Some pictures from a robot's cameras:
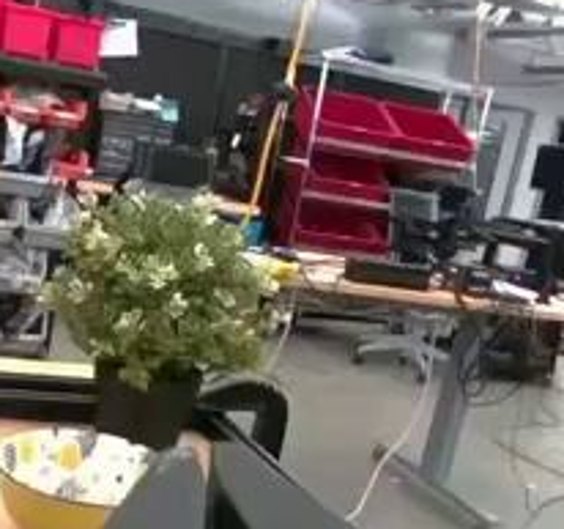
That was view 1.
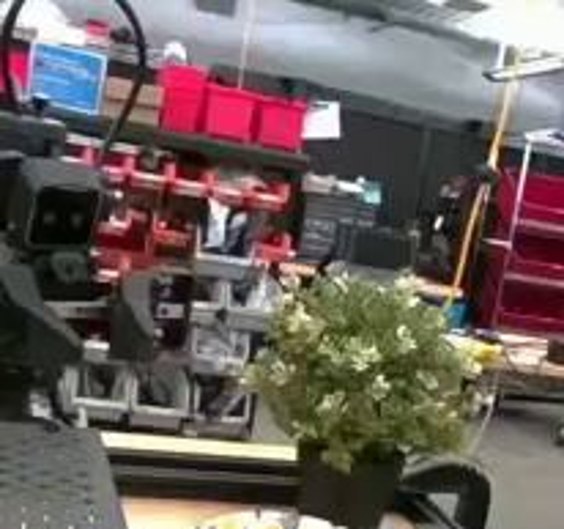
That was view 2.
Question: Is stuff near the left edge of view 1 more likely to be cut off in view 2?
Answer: no

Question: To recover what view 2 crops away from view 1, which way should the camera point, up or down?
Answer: down

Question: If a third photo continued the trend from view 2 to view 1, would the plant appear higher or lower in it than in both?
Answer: higher

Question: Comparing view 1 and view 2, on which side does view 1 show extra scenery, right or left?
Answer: right

